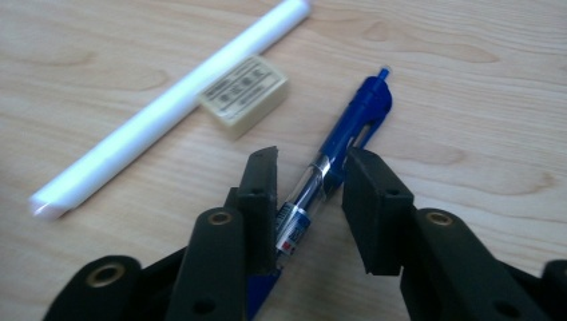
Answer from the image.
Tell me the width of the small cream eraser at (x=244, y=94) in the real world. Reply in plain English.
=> 3.2 cm, roughly.
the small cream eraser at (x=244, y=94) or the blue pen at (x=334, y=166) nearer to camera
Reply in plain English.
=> It looks like the blue pen is nearer.
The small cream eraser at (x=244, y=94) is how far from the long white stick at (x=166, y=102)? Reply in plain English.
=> The distance is about 3.2 cm.
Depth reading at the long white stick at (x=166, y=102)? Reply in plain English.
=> Around 11.8 cm.
